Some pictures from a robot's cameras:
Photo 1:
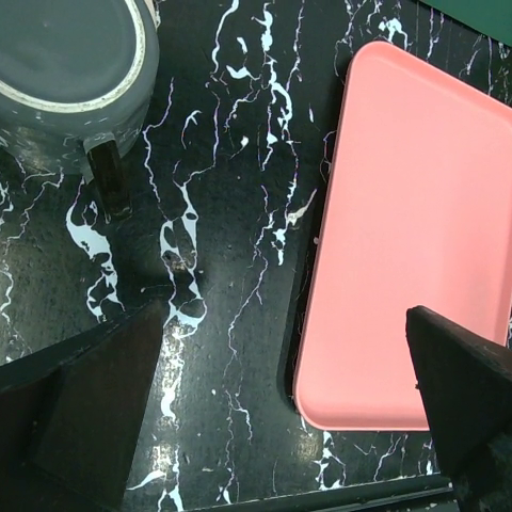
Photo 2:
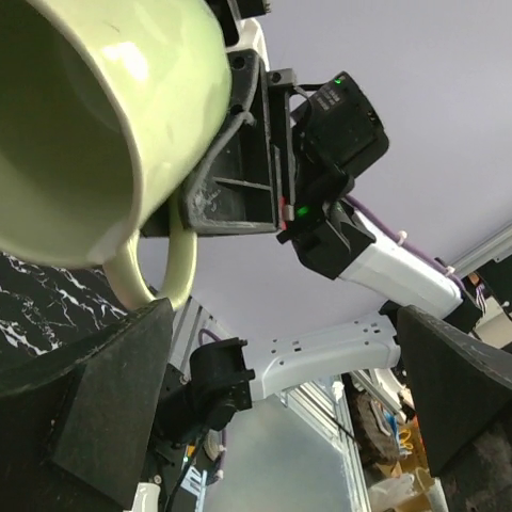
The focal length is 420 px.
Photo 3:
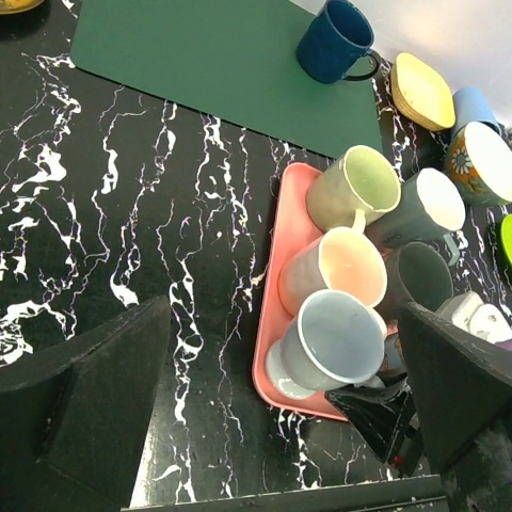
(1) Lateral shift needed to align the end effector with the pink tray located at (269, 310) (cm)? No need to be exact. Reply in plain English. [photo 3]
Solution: Best guess: 2 centimeters left.
